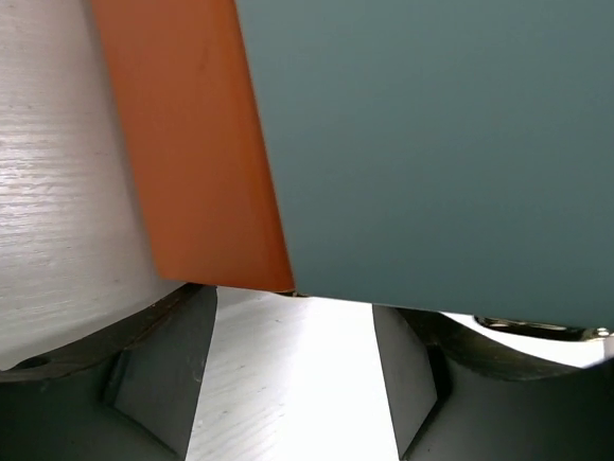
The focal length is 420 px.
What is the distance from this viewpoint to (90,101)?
0.435ft

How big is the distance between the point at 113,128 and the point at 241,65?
0.257 ft

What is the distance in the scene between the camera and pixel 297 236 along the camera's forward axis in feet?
0.251

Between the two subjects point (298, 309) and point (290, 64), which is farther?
point (298, 309)

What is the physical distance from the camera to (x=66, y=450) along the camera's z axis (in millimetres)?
61

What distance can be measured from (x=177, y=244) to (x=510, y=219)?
93 mm

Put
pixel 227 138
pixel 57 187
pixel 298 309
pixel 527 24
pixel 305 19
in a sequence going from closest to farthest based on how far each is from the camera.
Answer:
1. pixel 527 24
2. pixel 305 19
3. pixel 227 138
4. pixel 57 187
5. pixel 298 309

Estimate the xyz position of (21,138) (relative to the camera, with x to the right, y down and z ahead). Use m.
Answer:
(-0.083, -0.027, 0.120)

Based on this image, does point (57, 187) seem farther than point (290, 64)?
Yes

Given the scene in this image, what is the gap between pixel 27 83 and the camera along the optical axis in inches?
4.80

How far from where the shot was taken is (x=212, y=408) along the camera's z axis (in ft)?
0.508

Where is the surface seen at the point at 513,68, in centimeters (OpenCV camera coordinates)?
(2.0, -1.6, 4.0)

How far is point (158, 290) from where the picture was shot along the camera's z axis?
144mm

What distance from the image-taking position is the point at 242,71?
0.256 feet

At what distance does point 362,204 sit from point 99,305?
0.348 ft

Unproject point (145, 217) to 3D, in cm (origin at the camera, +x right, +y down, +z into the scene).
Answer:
(-5.1, -0.4, 13.1)

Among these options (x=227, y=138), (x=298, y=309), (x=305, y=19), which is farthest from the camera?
(x=298, y=309)

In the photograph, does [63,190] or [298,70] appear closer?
[298,70]

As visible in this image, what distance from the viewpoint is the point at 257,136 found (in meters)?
0.080

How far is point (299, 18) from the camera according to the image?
0.206 feet

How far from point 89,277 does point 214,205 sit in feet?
0.205

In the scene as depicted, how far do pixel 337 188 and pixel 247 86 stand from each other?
0.095 ft

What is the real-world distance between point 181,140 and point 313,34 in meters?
0.051
